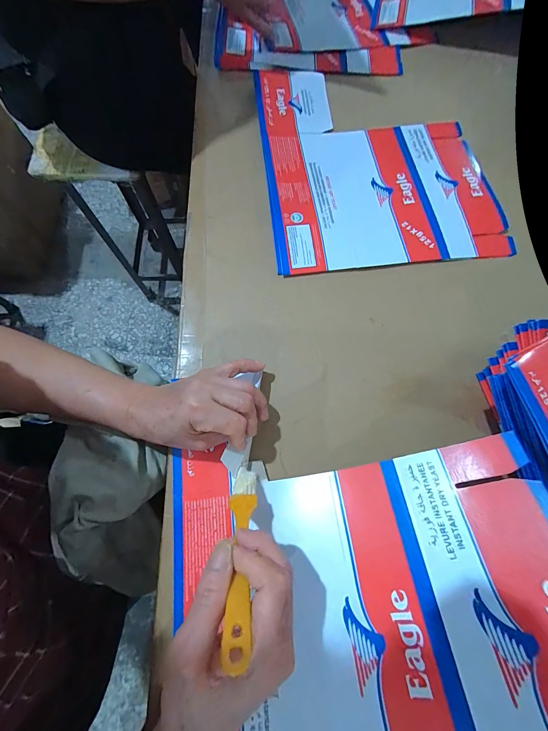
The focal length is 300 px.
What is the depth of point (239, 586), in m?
0.204
